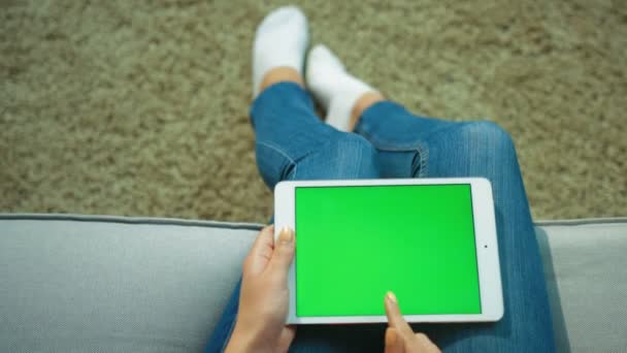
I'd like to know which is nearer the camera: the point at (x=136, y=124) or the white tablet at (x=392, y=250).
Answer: white tablet at (x=392, y=250)
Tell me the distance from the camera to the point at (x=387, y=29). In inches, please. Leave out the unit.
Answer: 29.7
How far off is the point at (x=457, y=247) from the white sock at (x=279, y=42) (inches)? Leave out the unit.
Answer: 14.8
